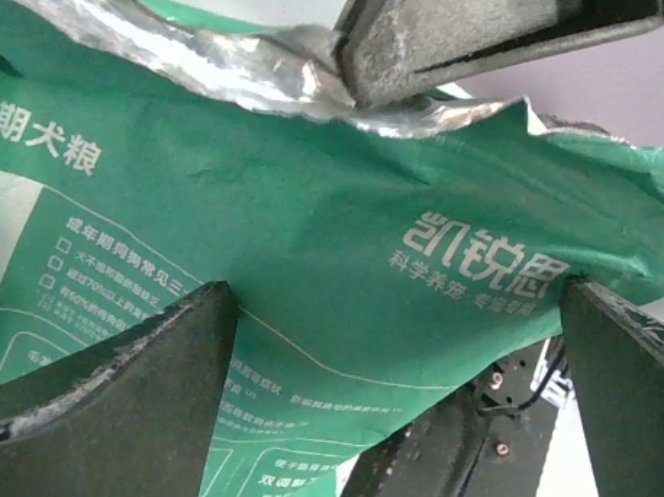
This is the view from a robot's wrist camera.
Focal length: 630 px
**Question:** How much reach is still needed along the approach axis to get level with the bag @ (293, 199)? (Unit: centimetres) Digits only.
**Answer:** 1

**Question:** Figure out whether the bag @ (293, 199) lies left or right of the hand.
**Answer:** left

